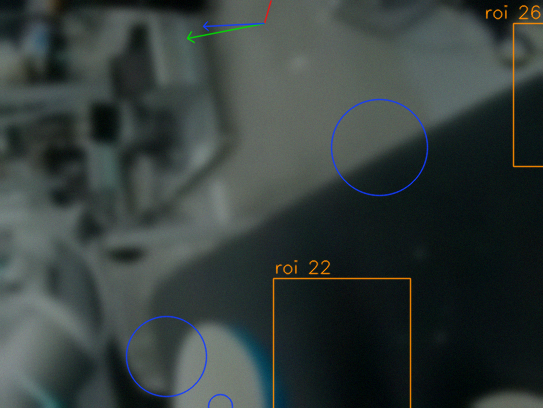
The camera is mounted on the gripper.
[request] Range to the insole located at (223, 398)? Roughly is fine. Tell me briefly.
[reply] It's 0.1 m away.
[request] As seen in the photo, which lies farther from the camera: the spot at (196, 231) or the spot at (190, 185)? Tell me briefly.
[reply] The spot at (190, 185), it's more distant.
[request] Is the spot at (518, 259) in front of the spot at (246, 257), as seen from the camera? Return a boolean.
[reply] true
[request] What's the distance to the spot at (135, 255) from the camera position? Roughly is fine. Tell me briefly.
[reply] That's 1.4 m.
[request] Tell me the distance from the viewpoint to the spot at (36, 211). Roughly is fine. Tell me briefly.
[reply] The spot at (36, 211) sits about 3.9 m away.
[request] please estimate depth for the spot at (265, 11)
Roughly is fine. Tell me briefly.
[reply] 1.7 m, roughly.
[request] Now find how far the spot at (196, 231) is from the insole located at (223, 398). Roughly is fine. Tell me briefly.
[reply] Roughly 1.4 m.
